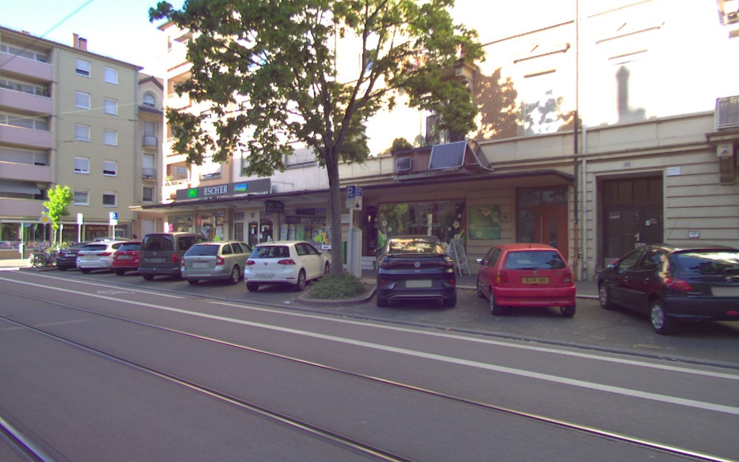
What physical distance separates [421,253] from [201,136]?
681 centimetres

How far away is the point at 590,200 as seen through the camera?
15847mm

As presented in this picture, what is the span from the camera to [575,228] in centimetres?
1607

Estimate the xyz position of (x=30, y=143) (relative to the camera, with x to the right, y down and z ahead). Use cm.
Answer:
(-2761, -690, 3663)

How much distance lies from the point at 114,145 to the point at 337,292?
127 ft

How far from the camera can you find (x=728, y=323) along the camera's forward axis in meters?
8.74

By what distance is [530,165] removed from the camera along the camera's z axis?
1693cm

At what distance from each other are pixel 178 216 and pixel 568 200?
76.2 ft

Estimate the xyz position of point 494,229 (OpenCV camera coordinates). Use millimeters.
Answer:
(4515, -61, 17687)

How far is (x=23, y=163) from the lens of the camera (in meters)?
37.4

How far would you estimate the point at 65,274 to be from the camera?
2158 centimetres

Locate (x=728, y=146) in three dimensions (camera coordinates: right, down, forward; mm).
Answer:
(9127, -2098, 12913)

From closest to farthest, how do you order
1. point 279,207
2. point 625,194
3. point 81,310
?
point 81,310 → point 625,194 → point 279,207

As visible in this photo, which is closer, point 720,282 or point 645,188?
point 720,282

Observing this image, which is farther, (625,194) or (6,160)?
(6,160)

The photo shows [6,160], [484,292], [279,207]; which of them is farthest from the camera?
[6,160]

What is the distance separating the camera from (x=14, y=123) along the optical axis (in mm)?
36928

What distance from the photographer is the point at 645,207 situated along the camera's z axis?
1620cm

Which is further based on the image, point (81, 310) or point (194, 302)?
point (194, 302)

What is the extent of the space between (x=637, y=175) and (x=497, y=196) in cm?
436

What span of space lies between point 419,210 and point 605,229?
7073 millimetres

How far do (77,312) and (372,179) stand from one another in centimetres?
1336

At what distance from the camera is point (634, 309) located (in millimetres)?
10313
